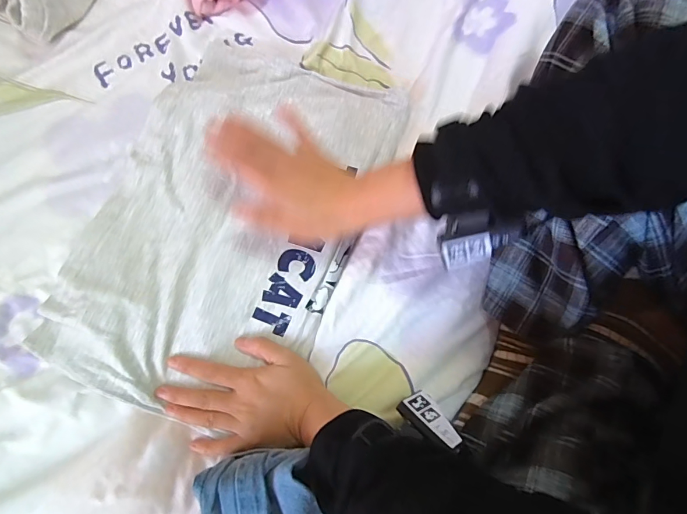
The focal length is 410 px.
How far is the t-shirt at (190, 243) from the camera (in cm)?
42.1
